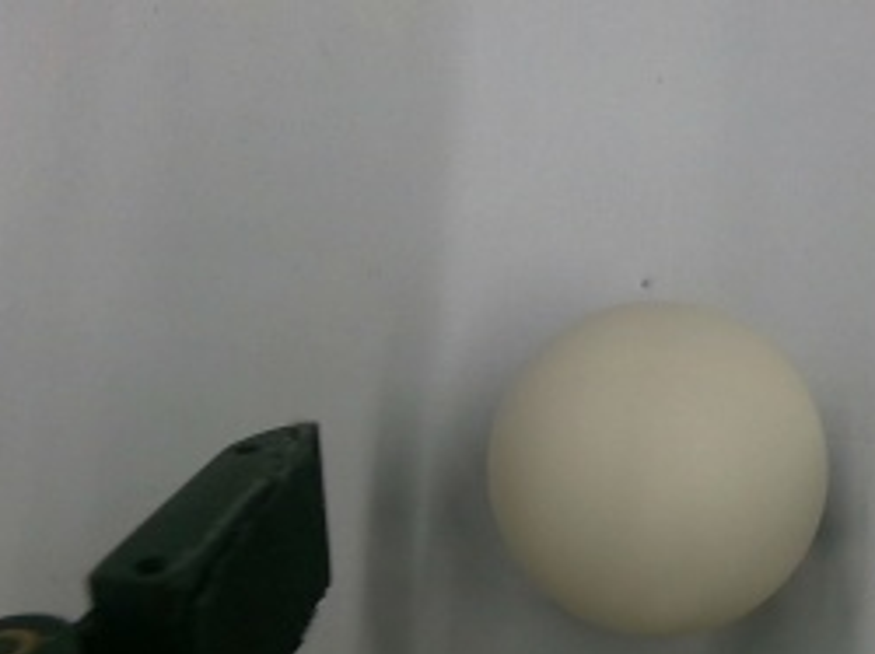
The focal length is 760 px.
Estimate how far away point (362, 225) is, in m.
0.119
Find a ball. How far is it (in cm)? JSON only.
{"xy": [659, 473], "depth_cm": 7.8}
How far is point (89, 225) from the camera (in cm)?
12.1
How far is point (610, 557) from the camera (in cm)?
7.9
